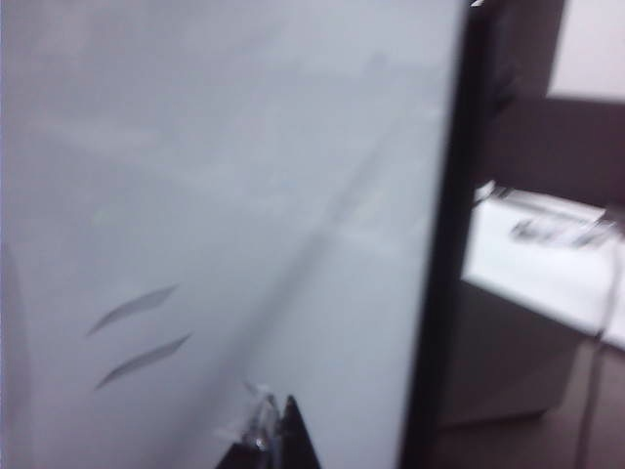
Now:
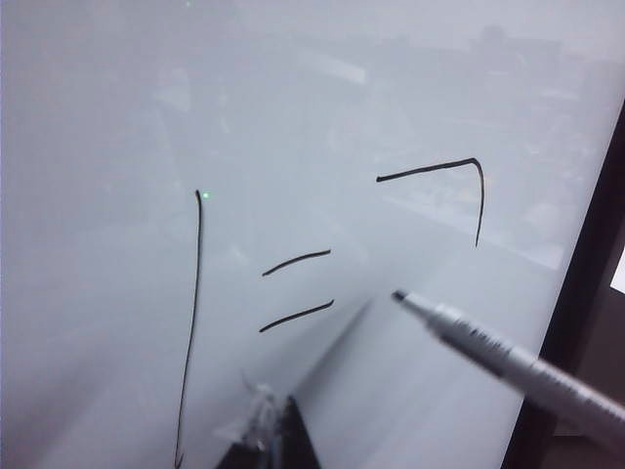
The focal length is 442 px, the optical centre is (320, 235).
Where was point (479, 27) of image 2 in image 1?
[300, 82]
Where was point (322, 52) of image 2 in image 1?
[137, 112]
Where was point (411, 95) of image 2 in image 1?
[241, 145]
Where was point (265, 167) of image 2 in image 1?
[85, 225]
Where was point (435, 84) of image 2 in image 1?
[263, 134]
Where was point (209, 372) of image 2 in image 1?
[47, 437]
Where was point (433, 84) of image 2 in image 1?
[261, 134]
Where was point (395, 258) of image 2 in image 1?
[248, 295]
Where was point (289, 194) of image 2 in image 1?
[118, 249]
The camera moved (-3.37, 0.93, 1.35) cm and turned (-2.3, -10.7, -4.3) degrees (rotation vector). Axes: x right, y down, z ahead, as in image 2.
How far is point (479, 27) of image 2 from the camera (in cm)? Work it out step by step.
Same point in image 1: (300, 82)
Lens distortion: small
With the camera's turn undone = (300, 82) rotated by (2.3, 10.7, 4.3) degrees = (396, 62)
Shift in x = 396 - 479 = -83 px
Pixels from centre = 396 - 320 = 76 px
Depth = (focal length × move right - pixels from centre × move ahead) / shift = (442 × (-3.37) - 76 × 1.35) / (-83) = (-1489.54 - 102.6) / (-83) = -1592.14 / (-83) = 19.2 cm
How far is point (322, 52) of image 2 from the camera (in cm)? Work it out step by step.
Same point in image 1: (137, 112)
Lens distortion: small
With the camera's turn undone = (137, 112) rotated by (2.3, 10.7, 4.3) degrees = (236, 90)
Shift in x = 236 - 322 = -86 px
Pixels from centre = 236 - 320 = -84 px
Depth = (focal length × move right - pixels from centre × move ahead) / shift = (442 × (-3.37) - (-84) × 1.35) / (-86) = (-1489.54 - (-113.4)) / (-86) = -1376.14 / (-86) = 16.0 cm
